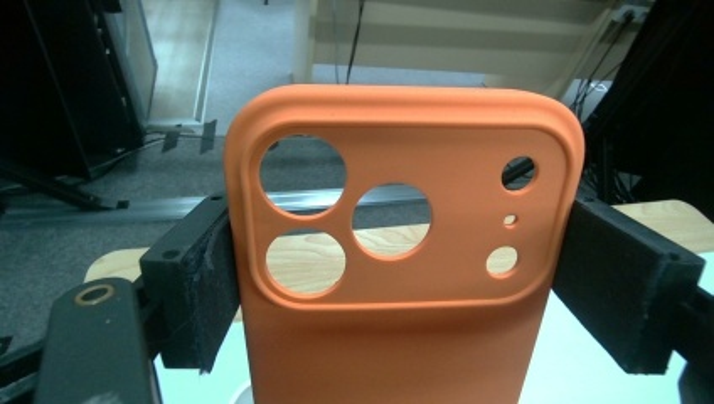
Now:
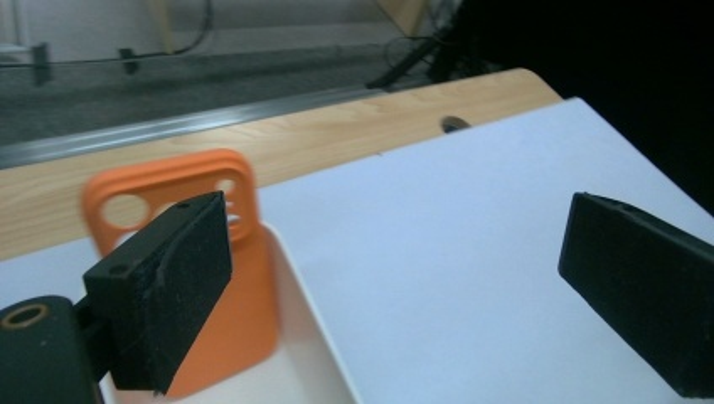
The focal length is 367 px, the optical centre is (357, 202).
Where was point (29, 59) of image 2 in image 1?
[201, 132]
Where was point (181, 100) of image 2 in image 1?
[306, 176]
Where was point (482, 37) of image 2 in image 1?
[615, 147]
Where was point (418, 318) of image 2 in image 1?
out of view
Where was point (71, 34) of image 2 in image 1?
[235, 115]
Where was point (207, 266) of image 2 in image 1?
on the gripper
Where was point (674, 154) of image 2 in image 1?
out of view
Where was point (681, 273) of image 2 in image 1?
on the gripper
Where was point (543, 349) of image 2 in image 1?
out of view
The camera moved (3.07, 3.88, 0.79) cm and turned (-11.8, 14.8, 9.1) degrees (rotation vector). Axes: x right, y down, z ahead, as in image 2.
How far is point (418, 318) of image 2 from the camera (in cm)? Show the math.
Match in image 1: out of view, so can't triangulate
Depth by eye ≈ 30.6 cm
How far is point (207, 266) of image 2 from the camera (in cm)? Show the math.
Match in image 1: it moves with the camera, so can't triangulate
Depth by eye ≈ 8.3 cm
